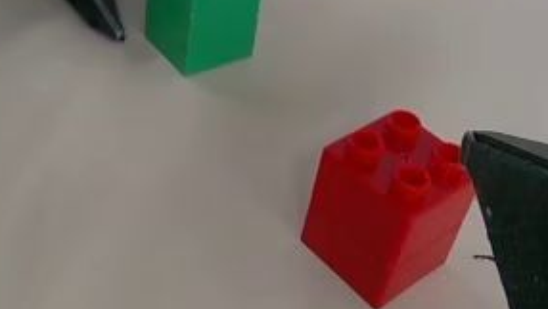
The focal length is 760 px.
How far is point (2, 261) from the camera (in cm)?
21.8
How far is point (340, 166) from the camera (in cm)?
20.3
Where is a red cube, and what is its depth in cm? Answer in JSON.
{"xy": [389, 204], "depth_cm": 19.3}
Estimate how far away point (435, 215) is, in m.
0.197
